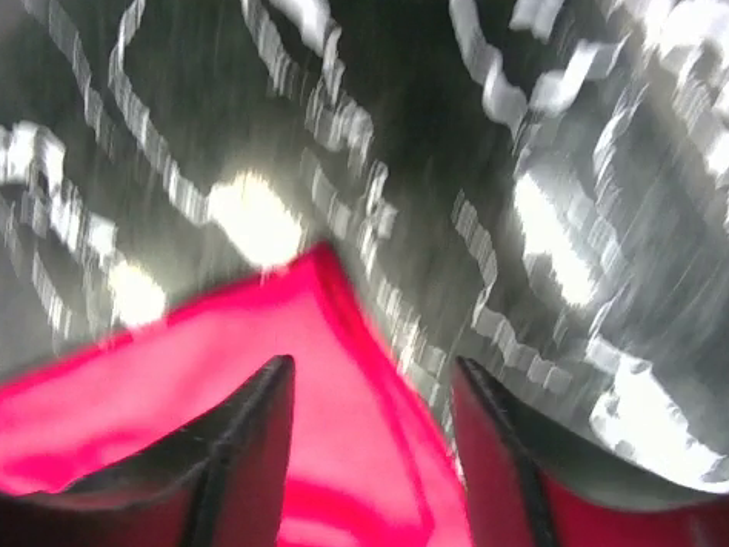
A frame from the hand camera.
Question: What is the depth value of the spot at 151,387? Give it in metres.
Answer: 0.239 m

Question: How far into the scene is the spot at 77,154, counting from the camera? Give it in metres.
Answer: 0.195 m

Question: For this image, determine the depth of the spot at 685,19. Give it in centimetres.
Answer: 15.3 cm

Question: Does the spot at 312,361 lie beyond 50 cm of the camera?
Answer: no

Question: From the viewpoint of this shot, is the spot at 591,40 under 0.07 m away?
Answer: no

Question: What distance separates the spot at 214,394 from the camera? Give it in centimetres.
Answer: 23.6 cm

